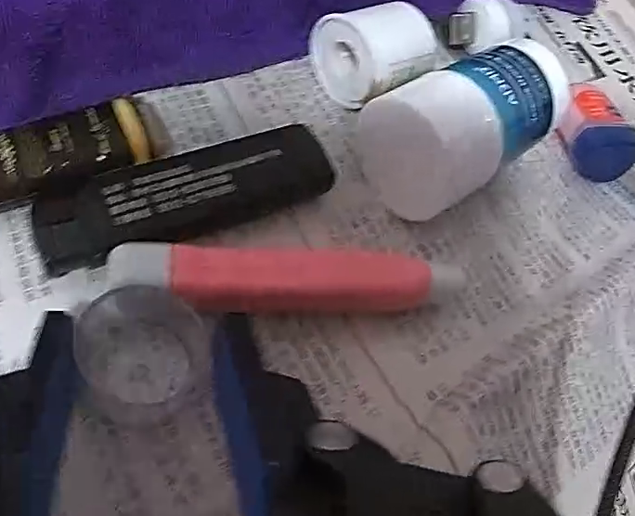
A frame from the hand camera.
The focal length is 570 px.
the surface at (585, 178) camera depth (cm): 20.1
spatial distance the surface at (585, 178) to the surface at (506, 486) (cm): 15.5
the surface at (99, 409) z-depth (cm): 11.3
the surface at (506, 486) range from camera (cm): 7.9
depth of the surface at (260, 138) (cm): 14.9
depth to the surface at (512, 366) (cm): 14.9
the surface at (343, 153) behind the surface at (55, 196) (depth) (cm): 4.6
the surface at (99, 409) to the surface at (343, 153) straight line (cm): 10.1
